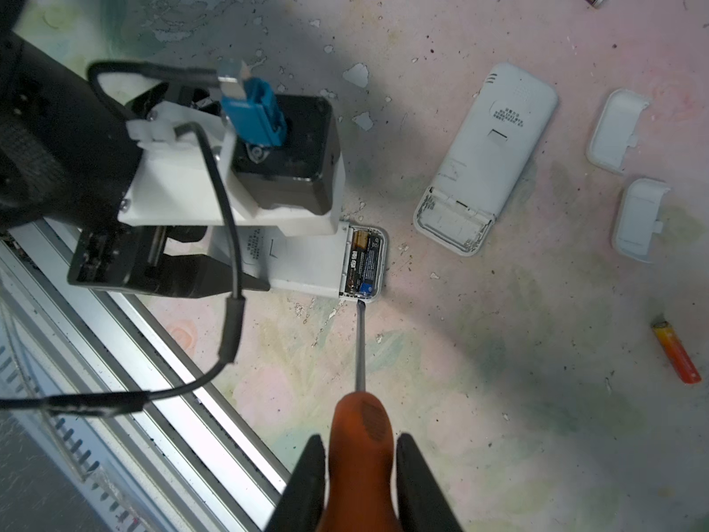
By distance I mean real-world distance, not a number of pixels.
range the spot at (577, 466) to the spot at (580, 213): 0.179 metres.
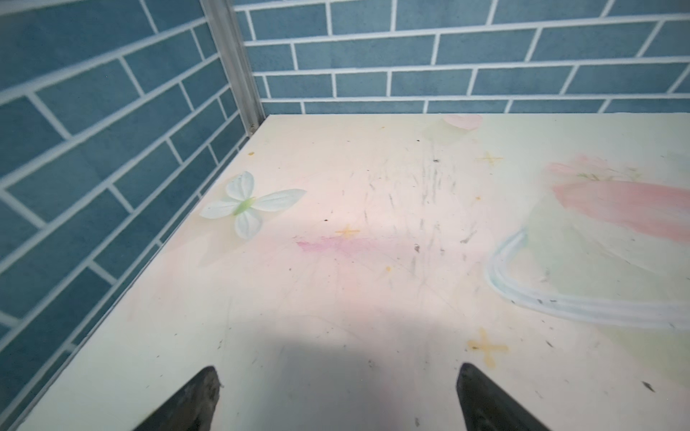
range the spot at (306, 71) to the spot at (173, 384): 0.437 metres.
